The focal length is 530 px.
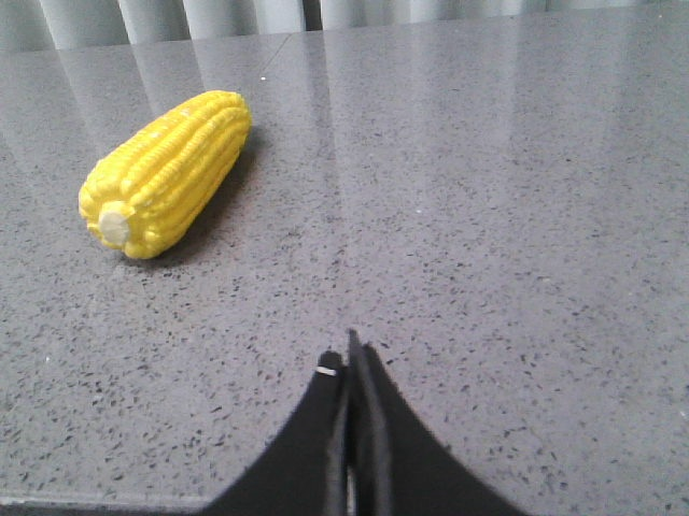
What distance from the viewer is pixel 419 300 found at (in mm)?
220

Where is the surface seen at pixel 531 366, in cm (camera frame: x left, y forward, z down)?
(-6.6, 18.5, 4.2)

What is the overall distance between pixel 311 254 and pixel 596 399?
0.136m

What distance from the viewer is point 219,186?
11.83 inches

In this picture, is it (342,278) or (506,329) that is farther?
(342,278)

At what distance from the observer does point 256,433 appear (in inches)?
6.78

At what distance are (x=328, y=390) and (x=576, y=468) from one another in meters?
0.099

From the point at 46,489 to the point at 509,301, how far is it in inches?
6.84

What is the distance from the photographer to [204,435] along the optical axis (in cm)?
17.3

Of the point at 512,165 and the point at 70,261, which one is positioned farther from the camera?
the point at 512,165

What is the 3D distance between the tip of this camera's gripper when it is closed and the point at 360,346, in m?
0.075

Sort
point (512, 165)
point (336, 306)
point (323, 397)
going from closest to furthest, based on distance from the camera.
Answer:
point (323, 397)
point (336, 306)
point (512, 165)

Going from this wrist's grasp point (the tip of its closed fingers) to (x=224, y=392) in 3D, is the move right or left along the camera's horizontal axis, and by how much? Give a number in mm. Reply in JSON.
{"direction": "left", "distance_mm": 44}

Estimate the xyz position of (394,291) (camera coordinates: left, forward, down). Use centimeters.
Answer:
(-2.3, 22.6, 2.0)

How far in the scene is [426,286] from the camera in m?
0.227

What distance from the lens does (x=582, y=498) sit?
0.145 metres

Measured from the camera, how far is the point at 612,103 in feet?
1.255

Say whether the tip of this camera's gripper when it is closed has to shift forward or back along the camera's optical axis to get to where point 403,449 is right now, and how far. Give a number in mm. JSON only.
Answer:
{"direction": "back", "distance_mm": 41}

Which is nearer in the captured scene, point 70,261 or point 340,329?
point 340,329

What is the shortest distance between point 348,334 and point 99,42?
71.2cm

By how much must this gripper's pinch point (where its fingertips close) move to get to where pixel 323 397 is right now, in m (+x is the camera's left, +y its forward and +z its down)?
(0.006, -0.026, -0.006)

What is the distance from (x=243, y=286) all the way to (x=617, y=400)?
0.499 ft

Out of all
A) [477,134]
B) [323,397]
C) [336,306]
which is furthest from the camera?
[477,134]

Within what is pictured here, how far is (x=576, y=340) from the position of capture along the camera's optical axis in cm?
19.4

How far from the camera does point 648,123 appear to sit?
0.348 metres

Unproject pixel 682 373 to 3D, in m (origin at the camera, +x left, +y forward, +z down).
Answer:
(-0.113, 0.177, 0.042)
